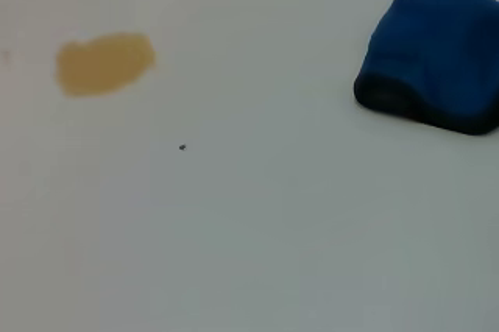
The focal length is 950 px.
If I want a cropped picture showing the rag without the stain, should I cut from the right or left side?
left
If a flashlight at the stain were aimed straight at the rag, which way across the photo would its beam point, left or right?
right
